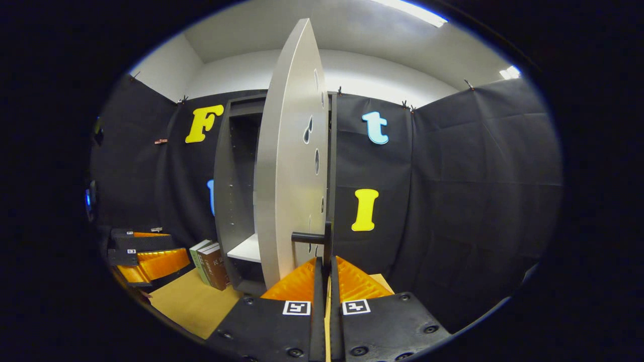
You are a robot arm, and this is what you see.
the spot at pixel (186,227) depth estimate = 73 cm
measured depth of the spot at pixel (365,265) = 98 cm
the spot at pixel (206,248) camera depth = 60 cm
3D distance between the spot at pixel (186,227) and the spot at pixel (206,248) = 32 cm
